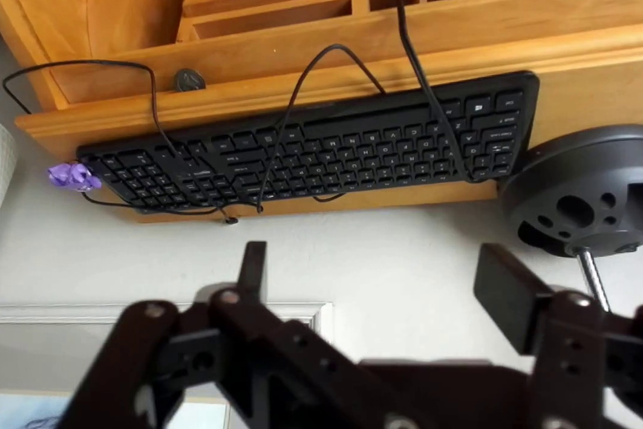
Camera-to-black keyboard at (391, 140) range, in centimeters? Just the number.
41.7
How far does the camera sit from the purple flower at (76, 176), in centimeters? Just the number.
48.4
